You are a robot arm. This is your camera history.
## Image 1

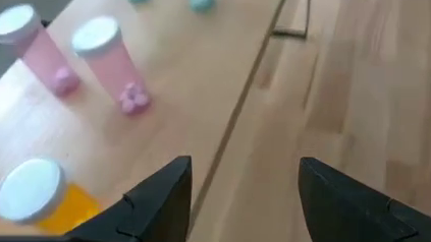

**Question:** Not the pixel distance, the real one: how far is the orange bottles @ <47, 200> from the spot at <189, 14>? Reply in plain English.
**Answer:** Best guess: 19.0 cm.

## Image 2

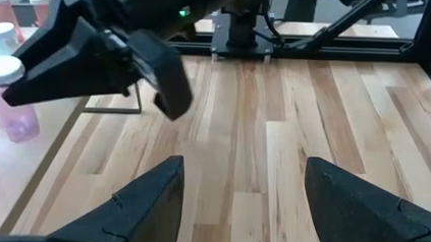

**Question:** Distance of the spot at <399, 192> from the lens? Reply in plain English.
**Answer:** It's roughly 42.3 cm from the lens.

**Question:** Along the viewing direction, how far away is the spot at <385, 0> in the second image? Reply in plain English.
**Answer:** Somewhere near 59.5 cm.

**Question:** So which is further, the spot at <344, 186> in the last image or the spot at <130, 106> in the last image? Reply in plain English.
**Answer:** My answer is the spot at <130, 106> in the last image.

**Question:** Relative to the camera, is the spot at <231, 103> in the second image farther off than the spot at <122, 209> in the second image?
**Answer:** yes

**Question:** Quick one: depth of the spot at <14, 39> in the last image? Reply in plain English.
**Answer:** Roughly 33.3 cm from the viewpoint.

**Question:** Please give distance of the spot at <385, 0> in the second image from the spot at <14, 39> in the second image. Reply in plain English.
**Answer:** Approximately 59.6 cm.

